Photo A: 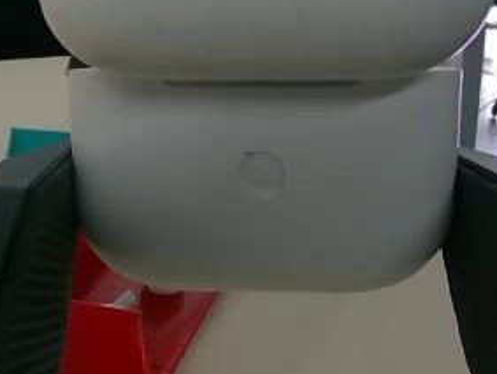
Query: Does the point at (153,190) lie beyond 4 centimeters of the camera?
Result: yes
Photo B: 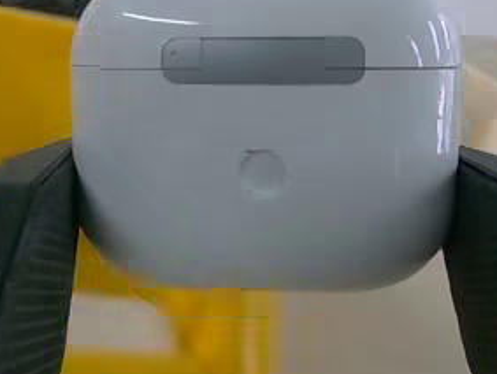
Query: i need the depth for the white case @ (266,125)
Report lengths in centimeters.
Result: Roughly 8.8 centimeters from the viewpoint.
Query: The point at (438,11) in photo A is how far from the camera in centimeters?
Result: Its depth is about 7.8 centimeters.
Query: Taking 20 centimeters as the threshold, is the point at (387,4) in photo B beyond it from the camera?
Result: no
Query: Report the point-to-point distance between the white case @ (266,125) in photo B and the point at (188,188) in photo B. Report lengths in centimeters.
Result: approx 1.3 centimeters
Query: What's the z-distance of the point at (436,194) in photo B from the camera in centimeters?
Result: I'd say 9.1 centimeters.
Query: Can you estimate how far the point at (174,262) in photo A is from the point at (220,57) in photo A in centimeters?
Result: Looks like 2.8 centimeters.
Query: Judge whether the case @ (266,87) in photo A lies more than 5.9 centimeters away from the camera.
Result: yes
